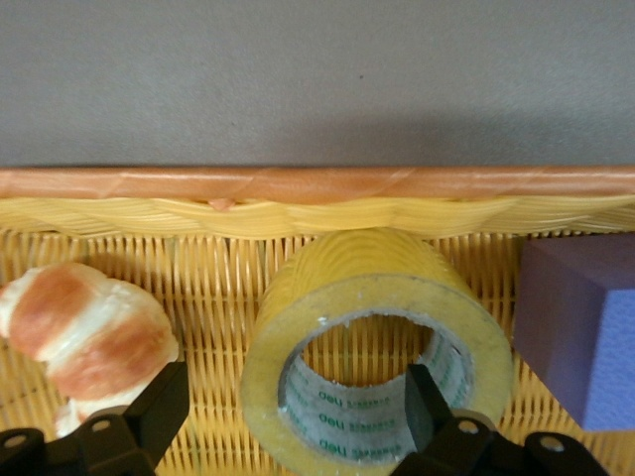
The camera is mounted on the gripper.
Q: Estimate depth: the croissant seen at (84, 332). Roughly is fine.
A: 16 centimeters
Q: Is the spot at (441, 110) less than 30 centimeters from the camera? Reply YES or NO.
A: YES
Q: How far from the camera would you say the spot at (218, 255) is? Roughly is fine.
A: 20 centimeters
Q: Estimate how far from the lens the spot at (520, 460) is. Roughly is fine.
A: 10 centimeters
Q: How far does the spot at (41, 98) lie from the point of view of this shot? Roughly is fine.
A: 18 centimeters
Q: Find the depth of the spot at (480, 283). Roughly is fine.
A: 20 centimeters
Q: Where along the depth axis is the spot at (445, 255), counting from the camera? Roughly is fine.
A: 19 centimeters
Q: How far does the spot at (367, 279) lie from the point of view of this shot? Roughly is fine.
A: 13 centimeters
